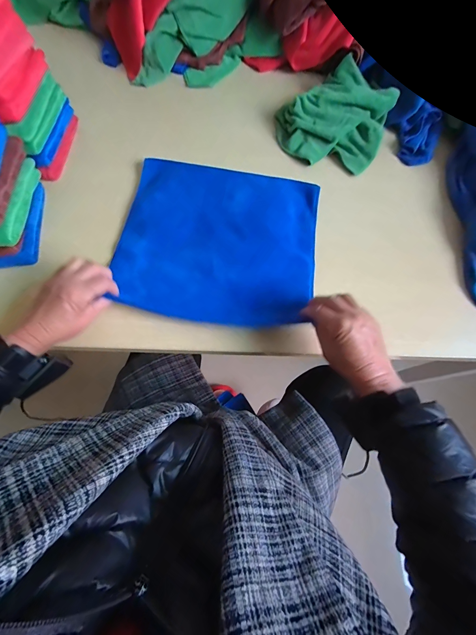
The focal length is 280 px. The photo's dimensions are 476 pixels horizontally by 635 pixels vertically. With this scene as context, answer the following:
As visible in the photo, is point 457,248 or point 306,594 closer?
point 306,594

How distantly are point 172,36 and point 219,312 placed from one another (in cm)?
64.9

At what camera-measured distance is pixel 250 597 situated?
0.13 meters

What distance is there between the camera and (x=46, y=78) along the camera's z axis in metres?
0.49

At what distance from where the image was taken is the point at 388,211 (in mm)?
525

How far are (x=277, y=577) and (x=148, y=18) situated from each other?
922 millimetres

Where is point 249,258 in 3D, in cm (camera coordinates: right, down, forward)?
(1.9, -9.7, 45.5)

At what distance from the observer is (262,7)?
2.019 feet

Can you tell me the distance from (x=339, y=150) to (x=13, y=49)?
0.58 meters

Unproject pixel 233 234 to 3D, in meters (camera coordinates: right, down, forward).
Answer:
(-0.007, -0.137, 0.457)

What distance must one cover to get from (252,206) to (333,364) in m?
0.30

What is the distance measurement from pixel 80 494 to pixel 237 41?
3.007 ft

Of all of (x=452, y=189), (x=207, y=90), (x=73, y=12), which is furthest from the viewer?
(x=73, y=12)

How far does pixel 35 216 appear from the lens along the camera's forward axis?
465 mm

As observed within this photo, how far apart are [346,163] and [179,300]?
1.451 feet

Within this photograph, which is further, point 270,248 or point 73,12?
point 73,12

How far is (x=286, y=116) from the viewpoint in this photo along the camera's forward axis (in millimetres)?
570

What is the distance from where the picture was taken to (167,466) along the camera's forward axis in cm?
20.0

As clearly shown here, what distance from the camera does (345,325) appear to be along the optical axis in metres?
0.33

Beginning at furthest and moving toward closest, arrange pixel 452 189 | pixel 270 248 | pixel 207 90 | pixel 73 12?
pixel 73 12
pixel 207 90
pixel 452 189
pixel 270 248

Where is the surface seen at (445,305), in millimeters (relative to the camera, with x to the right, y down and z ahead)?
(356, -21, 473)

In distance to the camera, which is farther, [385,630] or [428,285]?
[428,285]

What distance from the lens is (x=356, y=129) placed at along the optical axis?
56.1cm
